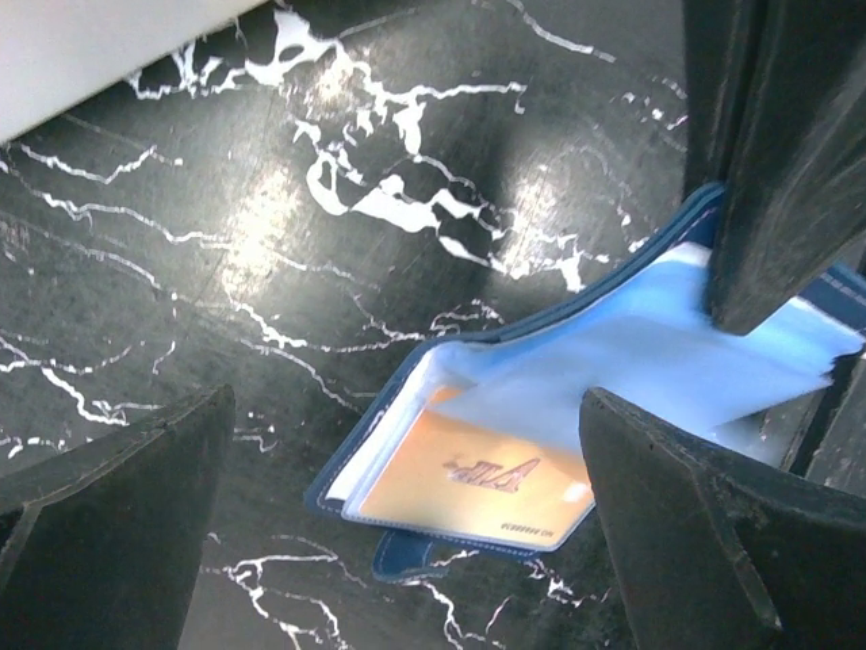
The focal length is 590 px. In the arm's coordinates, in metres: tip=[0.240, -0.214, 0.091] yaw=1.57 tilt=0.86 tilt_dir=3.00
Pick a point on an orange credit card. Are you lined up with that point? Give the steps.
Orange credit card: pixel (472, 484)
Spot straight below the gripper: (393, 390)
Error right in the image: about 0.027 m
Error up in the image: about -0.032 m
Image right, in the arm's axes = (cos(yaw), sin(yaw)) = (cos(1.57), sin(1.57)) = (0.001, 1.000)
Image up, in the arm's axes = (-sin(yaw), cos(yaw)) = (-1.000, 0.001)
Move = error right * image right + error up * image up = 0.027 * (0.001, 1.000) + (-0.032) * (-1.000, 0.001) = (0.032, 0.027) m
Target = tip + move = (0.240, -0.214) + (0.032, 0.027) = (0.272, -0.187) m
Length of the move = sqrt(0.032^2 + 0.027^2) = 0.042 m
Lined up (within 0.02 m)? 0.042 >= 0.02, so no
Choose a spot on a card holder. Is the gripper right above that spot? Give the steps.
Card holder: pixel (481, 364)
Spot straight below the gripper: (393, 390)
Error right in the image: about 0.018 m
Error up in the image: about 0.010 m
Image right, in the arm's axes = (cos(yaw), sin(yaw)) = (cos(1.57), sin(1.57)) = (0.001, 1.000)
Image up, in the arm's axes = (-sin(yaw), cos(yaw)) = (-1.000, 0.001)
Move = error right * image right + error up * image up = 0.018 * (0.001, 1.000) + 0.010 * (-1.000, 0.001) = (-0.010, 0.018) m
Target = tip + move = (0.240, -0.214) + (-0.010, 0.018) = (0.230, -0.196) m
Length of the move = sqrt((-0.010)^2 + 0.018^2) = 0.021 m
Lined up (within 0.02 m)? 0.021 >= 0.02, so no
